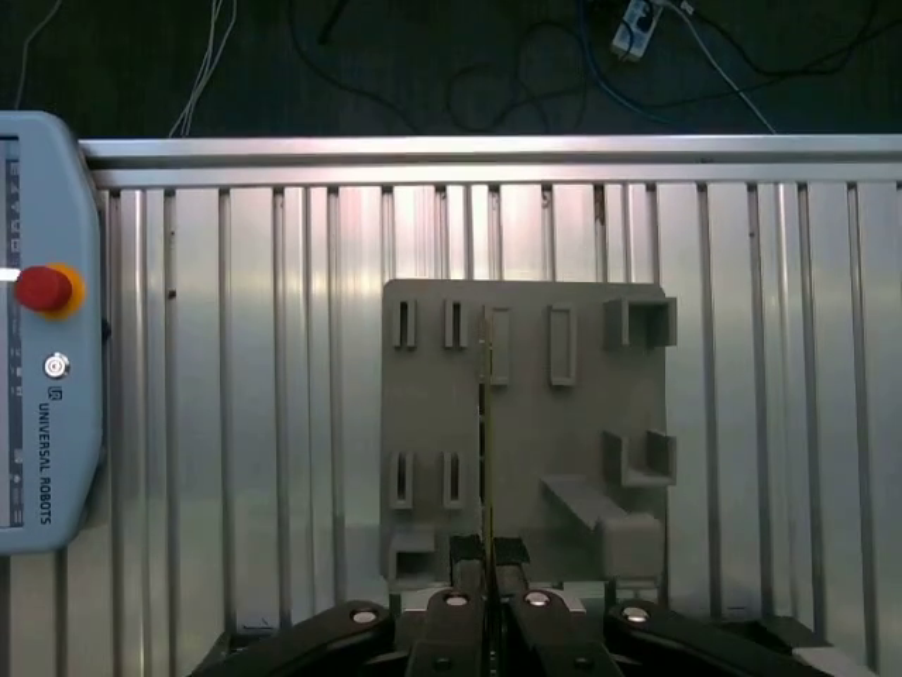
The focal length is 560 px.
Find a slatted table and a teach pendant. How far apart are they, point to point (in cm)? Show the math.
Slatted table: pixel (255, 425), depth ~ 40.3 cm
Teach pendant: pixel (42, 354), depth ~ 36.6 cm
Offset across the image ~ 14.0 cm
Depth offset = 40.3 - 36.6 = 3.7 cm
Straight-line distance = sqrt(offset across the image**2 + depth offset**2) = sqrt(14.0**2 + 3.7**2) = 14.5 cm
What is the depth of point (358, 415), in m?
0.41
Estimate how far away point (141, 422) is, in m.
0.40
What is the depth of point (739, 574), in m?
0.41
